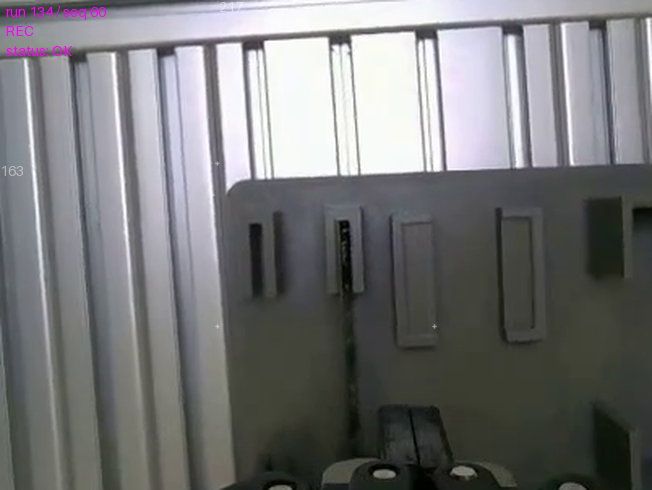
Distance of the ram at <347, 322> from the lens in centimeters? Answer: Approximately 28.4 cm.
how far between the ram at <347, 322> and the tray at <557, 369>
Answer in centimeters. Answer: Approximately 9.6 cm.
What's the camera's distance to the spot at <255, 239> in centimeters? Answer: Approximately 26.7 cm.
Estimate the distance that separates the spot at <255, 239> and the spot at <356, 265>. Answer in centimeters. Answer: Approximately 4.3 cm.
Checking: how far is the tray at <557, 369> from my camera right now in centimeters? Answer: Approximately 28.2 cm.
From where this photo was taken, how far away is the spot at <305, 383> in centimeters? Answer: Approximately 28.7 cm.
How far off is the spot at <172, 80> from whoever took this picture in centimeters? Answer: Approximately 29.6 cm.
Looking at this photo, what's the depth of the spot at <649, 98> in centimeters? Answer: Approximately 28.6 cm.
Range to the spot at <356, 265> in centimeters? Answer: Approximately 26.1 cm.
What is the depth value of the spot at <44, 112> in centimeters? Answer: Approximately 29.5 cm.
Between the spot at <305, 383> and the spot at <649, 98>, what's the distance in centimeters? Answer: Approximately 20.6 cm.
